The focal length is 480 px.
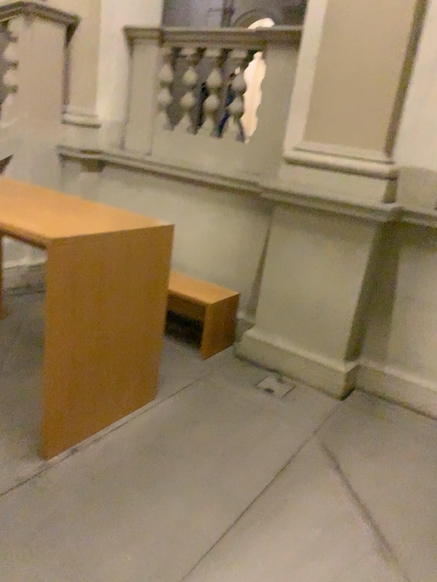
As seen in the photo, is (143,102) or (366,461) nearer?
(366,461)

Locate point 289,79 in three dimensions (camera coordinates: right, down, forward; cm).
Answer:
(52, -149, 351)

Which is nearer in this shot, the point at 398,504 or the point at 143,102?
the point at 398,504

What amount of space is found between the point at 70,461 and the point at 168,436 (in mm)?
524

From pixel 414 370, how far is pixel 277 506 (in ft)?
4.91

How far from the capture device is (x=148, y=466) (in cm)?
237

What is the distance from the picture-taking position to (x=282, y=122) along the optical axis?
358cm

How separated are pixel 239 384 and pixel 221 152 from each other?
1.91 meters

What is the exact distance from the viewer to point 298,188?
315cm

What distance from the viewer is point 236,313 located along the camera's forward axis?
3801 mm

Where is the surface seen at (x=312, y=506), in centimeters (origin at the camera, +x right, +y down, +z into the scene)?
(44, 104, 226)

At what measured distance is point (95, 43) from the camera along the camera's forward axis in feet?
13.5

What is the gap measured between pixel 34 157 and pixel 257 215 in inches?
79.7

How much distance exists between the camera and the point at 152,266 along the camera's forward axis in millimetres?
2559

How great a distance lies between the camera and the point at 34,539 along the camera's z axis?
73.9 inches

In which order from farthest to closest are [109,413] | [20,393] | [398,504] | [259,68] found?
[259,68], [20,393], [109,413], [398,504]

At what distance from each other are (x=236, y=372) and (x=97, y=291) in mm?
1489

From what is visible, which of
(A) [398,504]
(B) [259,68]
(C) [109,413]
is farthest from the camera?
(B) [259,68]

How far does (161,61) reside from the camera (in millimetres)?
4199

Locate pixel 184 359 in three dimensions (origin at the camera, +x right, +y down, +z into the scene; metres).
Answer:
(-0.24, 0.55, 3.54)

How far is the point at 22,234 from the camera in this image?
233cm

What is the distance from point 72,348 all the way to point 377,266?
6.60ft

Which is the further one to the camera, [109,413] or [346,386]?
[346,386]
